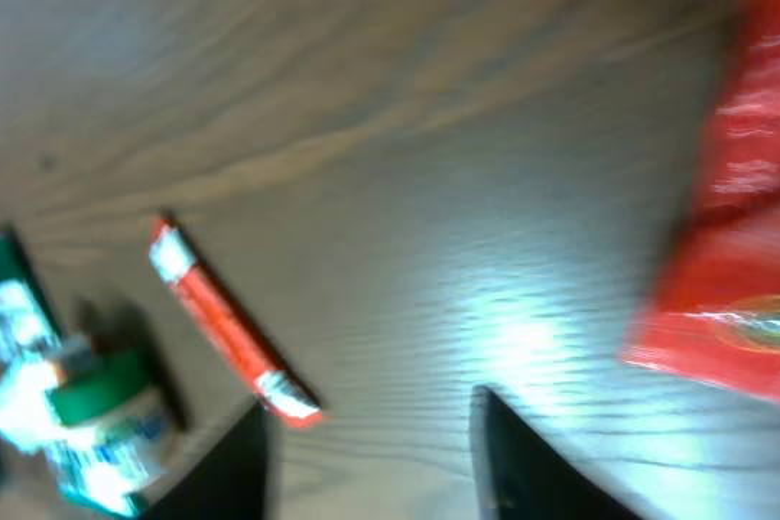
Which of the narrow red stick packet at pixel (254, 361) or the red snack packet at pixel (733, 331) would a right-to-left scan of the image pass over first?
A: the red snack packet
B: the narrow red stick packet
A
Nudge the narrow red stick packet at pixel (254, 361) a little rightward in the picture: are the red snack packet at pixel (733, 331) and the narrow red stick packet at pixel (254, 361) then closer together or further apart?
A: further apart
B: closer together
B
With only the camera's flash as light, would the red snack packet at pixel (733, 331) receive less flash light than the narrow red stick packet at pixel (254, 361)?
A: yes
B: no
B
